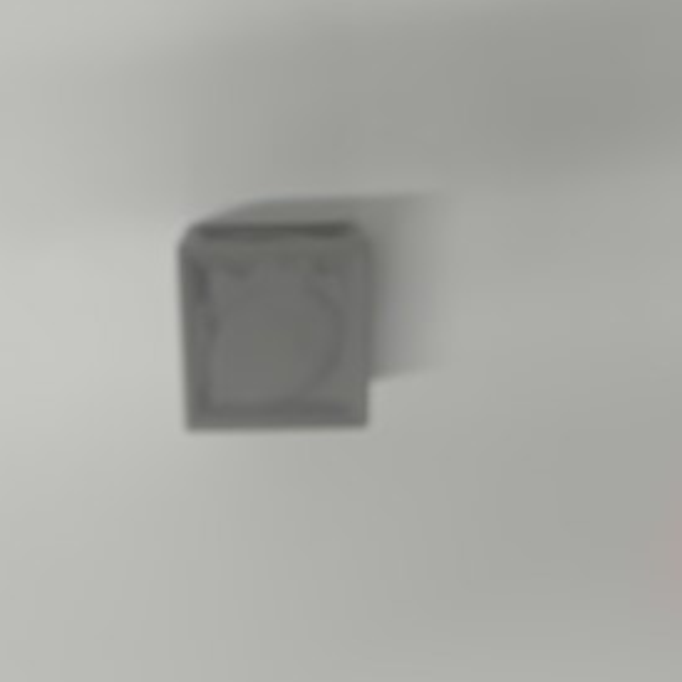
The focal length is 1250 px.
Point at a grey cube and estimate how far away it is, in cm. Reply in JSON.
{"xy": [279, 306], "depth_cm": 35.5}
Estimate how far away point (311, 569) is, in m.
0.434
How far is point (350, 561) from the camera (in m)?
0.433
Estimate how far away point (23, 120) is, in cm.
39.3
